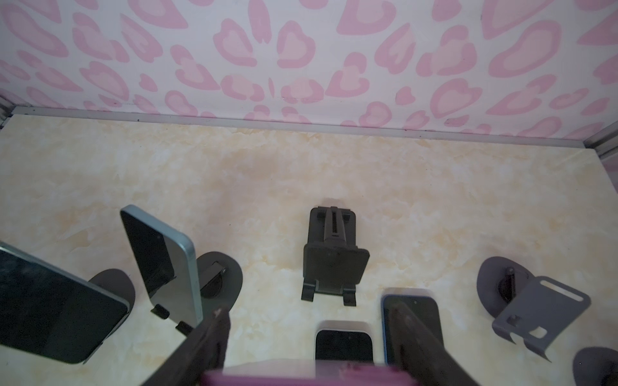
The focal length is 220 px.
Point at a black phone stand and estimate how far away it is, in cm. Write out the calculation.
Position in the image: (335, 260)
Endpoints: (303, 251), (368, 259)
Size in the image = √((368 − 303)² + (259 − 251)²) = 65 px
Real size ≈ 6.7 cm
Depth = focal length × real size / size in the image = 220 × 6.7 / 65 = 22.7 cm
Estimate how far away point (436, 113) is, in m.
0.388
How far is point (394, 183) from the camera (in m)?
0.360
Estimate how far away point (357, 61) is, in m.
0.322
